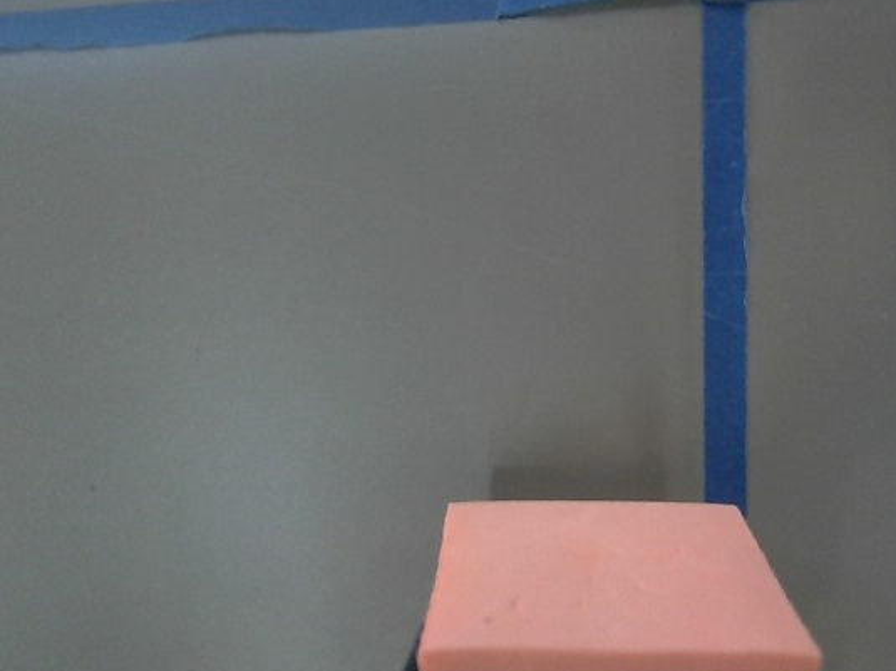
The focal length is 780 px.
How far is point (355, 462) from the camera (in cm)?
19.0
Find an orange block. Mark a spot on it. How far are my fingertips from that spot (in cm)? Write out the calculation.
Where the fingertips would meet: at (597, 657), depth: about 16.0 cm
Orange block: at (605, 638), depth: about 12.6 cm
Ahead = object depth - fingertip depth = 12.6 - 16.0 = -3.4 cm
Right of the fingertips: about -0.1 cm
Down from the fingertips: about -1.6 cm
Straight-line distance = sqrt(ahead^2 + right^2 + down^2) = sqrt((-3.4)^2 + (-0.1)^2 + (-1.6)^2) = 3.8 cm
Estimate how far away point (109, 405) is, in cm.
19.4
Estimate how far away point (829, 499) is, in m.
0.182
